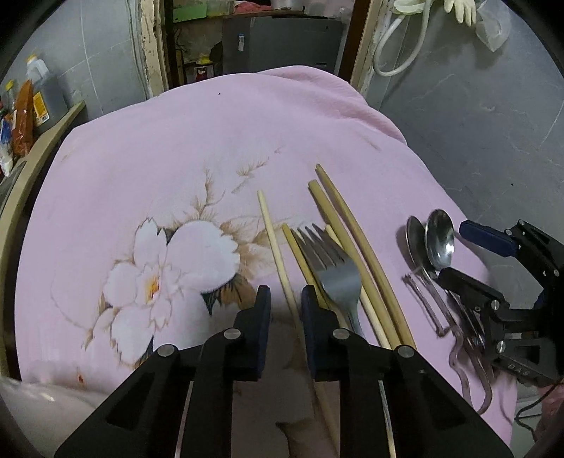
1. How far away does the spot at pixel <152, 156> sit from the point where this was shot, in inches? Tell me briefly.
About 6.6 inches from the camera.
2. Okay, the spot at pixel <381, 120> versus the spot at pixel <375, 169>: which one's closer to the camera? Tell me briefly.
The spot at pixel <375, 169>, it seems.
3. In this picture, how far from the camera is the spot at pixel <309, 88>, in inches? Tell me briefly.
Estimated at 9.2 inches.
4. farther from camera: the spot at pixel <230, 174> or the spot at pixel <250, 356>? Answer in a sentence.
It's the spot at pixel <230, 174>.
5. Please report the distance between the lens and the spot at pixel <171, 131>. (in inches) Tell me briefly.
Roughly 7.4 inches from the viewpoint.
